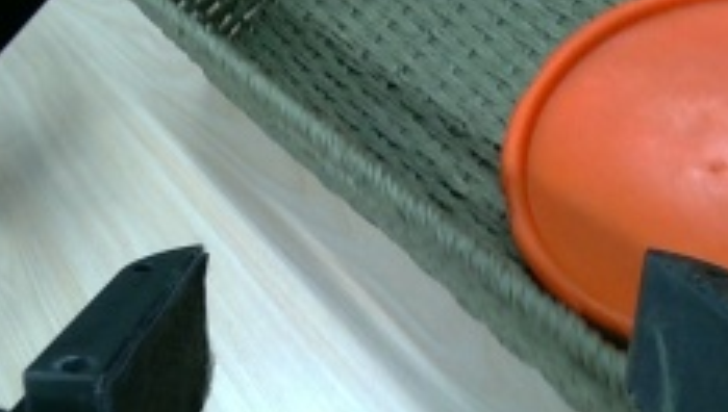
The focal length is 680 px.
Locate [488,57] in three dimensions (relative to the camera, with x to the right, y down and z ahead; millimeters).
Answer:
(59, -70, 325)

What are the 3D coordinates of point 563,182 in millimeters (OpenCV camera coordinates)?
(75, -9, 258)

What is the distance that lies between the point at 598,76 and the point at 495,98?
2.11 inches

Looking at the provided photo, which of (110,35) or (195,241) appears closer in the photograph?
(195,241)

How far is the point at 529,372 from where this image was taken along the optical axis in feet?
0.838

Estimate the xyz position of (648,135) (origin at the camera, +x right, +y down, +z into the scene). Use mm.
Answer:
(104, -26, 252)

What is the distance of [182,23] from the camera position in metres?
0.248

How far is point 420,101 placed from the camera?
0.332m

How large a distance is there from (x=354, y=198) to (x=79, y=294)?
0.637 feet

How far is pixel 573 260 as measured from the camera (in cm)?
24.5

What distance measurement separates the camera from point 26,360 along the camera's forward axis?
387 millimetres

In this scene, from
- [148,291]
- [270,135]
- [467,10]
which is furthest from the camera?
[270,135]

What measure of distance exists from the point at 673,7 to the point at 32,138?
0.418m

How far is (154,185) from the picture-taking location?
401 millimetres

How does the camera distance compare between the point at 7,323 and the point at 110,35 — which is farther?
the point at 110,35

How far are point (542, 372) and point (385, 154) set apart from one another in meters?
0.128

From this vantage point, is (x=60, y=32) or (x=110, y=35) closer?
(x=110, y=35)

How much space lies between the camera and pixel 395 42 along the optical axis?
0.355 m

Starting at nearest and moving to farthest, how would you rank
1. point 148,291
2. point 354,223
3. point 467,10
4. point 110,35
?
point 148,291 < point 354,223 < point 467,10 < point 110,35

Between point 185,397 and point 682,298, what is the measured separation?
2.61 inches

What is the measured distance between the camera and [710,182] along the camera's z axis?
0.774 ft

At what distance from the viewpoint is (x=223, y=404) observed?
1.027 feet
